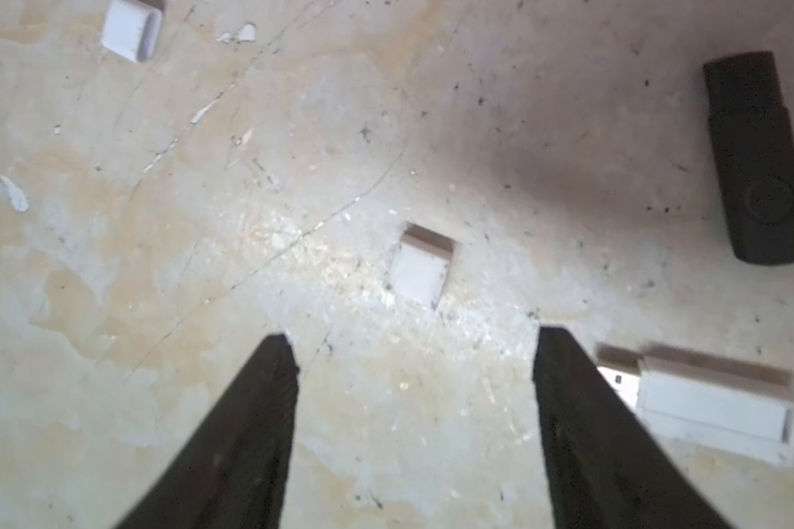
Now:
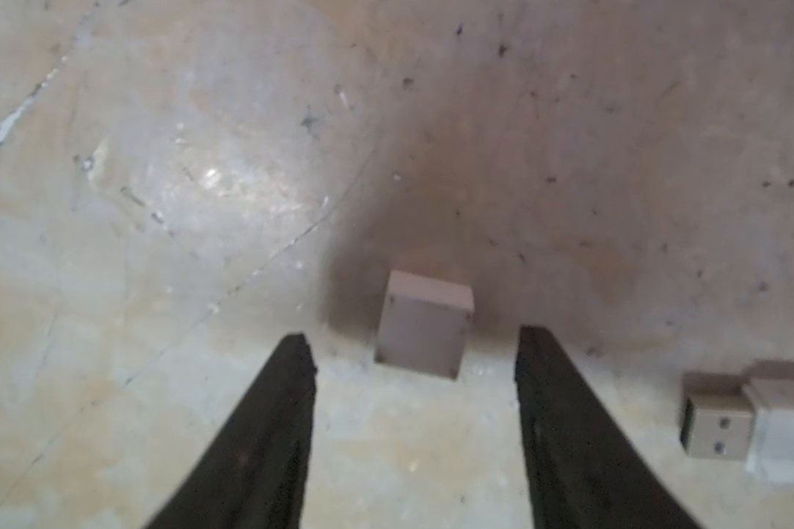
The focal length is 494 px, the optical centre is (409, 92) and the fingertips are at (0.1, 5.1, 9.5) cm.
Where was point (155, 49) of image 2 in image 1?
[287, 79]
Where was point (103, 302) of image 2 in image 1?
[229, 230]
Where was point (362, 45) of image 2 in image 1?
[400, 89]
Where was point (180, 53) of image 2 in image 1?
[300, 83]
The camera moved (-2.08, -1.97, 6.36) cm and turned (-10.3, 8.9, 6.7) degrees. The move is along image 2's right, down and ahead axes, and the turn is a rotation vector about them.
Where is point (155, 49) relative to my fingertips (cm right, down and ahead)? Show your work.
In image 1: (287, 79)
Lens distortion: small
Corrected for the turn = (287, 79) rotated by (10.3, -8.9, -6.7) degrees = (192, 6)
Parallax in y = 6 − 49 = -43 px
Pixels from centre = 6 − 92 = -86 px
Depth = (focal length × move down − pixels from centre × move ahead) / parallax = (494 × (-1.97) − (-86) × 6.36) / (-43) = (-973.18 − (-546.96)) / (-43) = -426.22 / (-43) = 9.9 cm
Right of the camera = (x − centre x) × depth / focal length = (155 − 409) × 9.9 / 494 = -5.1 cm
Down from the camera = (y − centre y) × depth / focal length = (49 − 92) × 9.9 / 494 = -0.9 cm
From the fingertips = (right, down, depth) − fingertips = (-5.1, -0.9, 9.9) − (0.1, 5.1, 9.5) = (-5.2, -6.0, 0.4) cm
Between the fingers? no
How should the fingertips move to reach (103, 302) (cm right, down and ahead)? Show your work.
In image 1: (229, 230)
Lens distortion: small
Corrected for the turn = (229, 230) rotated by (10.3, -8.9, -6.7) degrees = (158, 169)
Parallax in y = 169 − 302 = -133 px
Pixels from centre = 169 − 92 = 77 px
Depth = (focal length × move down − pixels from centre × move ahead) / parallax = (494 × (-1.97) − 77 × 6.36) / (-133) = (-973.18 − 489.72) / (-133) = -1462.9 / (-133) = 11.0 cm
Right of the camera ≈ -6.9 cm
Down from the camera ≈ 4.4 cm
From the fingertips = (right, down, depth) − fingertips = (-6.9, 4.4, 11.0) − (0.1, 5.1, 9.5) = (-7.0, -0.7, 1.5) cm
Between the fingers? no
